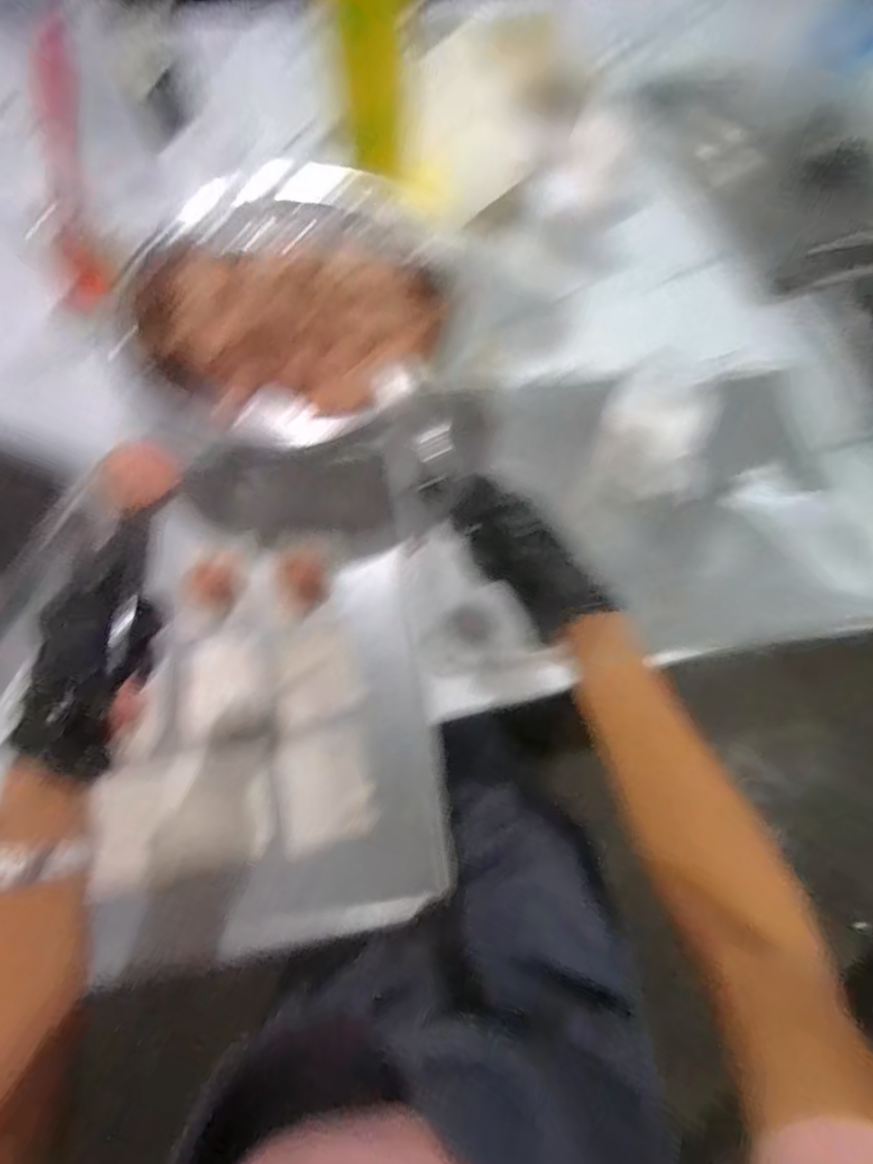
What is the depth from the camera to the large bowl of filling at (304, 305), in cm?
61.1
